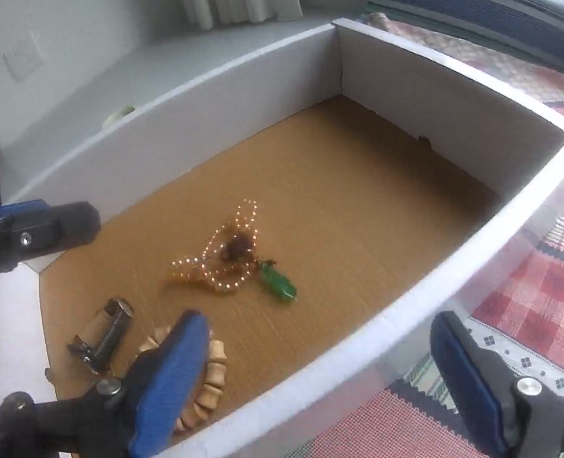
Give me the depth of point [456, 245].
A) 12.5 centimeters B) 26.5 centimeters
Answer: B
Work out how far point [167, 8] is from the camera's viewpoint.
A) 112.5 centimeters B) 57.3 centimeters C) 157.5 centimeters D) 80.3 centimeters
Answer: D
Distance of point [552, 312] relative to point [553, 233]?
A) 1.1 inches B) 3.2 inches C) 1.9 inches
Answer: B
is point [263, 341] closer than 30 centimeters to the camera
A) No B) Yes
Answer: B
